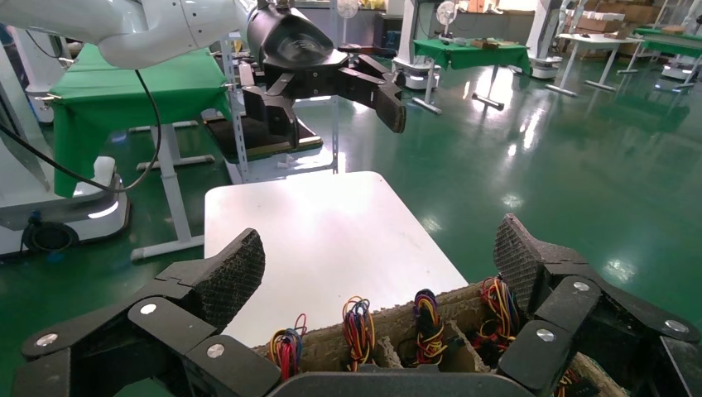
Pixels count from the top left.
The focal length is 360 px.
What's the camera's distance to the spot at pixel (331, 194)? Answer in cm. about 107.0cm
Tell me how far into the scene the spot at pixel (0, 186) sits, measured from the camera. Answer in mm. about 1714mm
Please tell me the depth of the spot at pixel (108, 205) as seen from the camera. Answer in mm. about 1939mm
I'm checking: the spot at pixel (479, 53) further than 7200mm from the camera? no
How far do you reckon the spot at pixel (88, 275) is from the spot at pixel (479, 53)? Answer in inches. about 136.6in
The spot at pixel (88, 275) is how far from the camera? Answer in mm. about 1801mm
